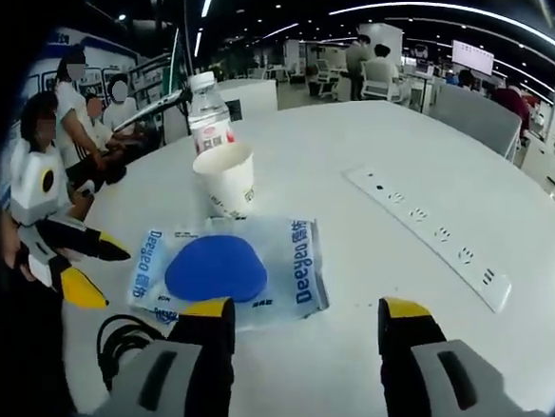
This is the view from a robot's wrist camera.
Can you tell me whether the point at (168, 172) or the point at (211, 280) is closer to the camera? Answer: The point at (211, 280)
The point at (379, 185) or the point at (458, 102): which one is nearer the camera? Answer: The point at (379, 185)
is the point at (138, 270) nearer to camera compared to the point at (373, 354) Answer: No
